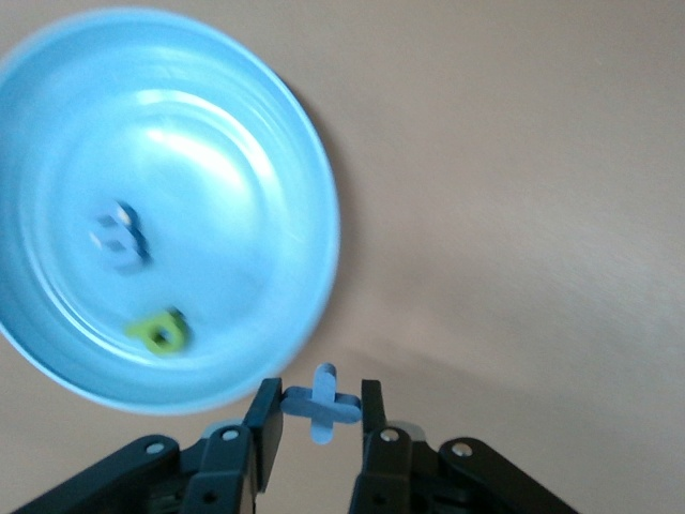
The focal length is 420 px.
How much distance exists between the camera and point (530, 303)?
22.2cm

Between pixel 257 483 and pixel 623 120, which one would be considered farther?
pixel 623 120

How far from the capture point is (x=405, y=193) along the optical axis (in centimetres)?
21.8

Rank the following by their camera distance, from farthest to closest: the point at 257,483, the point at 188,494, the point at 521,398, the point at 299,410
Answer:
1. the point at 521,398
2. the point at 299,410
3. the point at 257,483
4. the point at 188,494

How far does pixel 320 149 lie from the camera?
0.626 feet

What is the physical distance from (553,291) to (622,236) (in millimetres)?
44

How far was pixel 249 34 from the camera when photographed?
0.693 ft

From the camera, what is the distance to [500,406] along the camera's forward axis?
232 mm

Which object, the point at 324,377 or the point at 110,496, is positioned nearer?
the point at 110,496

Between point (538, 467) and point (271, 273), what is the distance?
0.619 ft

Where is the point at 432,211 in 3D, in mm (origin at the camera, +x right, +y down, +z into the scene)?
(46, -26, 218)

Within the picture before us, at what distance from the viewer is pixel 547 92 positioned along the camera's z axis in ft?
0.675

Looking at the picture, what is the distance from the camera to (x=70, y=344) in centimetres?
23.0

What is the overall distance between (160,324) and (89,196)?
0.262 ft

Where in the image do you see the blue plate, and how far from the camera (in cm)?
[310, 161], 20.1 cm

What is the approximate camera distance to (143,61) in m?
0.205

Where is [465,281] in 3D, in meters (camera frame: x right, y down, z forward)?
(0.064, 0.010, 0.223)

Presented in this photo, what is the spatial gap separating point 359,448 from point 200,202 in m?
0.166
